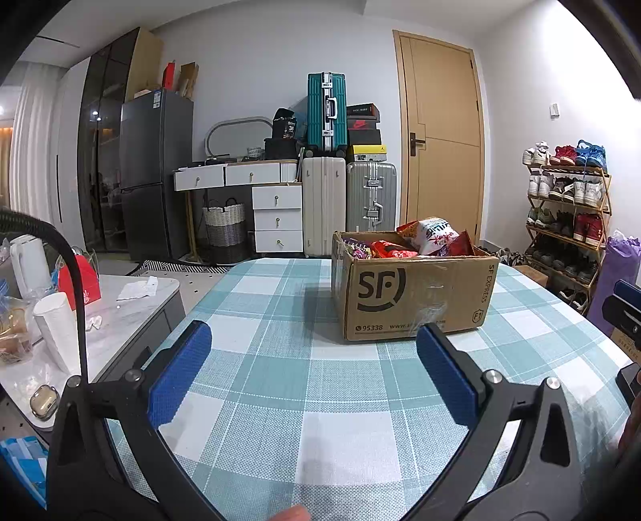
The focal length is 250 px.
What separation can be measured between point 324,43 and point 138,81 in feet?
7.222

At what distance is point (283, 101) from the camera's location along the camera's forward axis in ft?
7.411

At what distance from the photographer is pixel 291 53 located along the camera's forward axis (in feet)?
6.786

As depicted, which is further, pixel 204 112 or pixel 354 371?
pixel 204 112

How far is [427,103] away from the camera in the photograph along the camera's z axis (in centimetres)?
227.5

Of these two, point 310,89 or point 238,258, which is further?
point 238,258

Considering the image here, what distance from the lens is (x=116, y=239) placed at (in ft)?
7.422

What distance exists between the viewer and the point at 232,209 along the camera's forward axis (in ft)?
6.660

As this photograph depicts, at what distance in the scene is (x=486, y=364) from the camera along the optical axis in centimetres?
22.1

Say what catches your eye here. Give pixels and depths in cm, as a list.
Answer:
- side table (134,323): 48.2 cm
- brown cardboard box (416,292): 27.4 cm
- checked tablecloth (279,360): 26.1 cm

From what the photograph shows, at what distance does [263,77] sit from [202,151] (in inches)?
42.59

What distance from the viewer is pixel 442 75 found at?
2.155 metres

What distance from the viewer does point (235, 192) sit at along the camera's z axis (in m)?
2.114

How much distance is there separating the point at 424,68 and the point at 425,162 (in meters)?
1.240

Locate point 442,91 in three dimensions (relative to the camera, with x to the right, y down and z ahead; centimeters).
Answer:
(157.5, -197.6, 222.1)

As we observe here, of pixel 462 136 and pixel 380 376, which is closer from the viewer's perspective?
pixel 380 376

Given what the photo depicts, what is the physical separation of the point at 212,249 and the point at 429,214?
2.393m

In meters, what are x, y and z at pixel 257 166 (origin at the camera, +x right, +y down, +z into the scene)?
(-0.456, -0.709, 1.873)
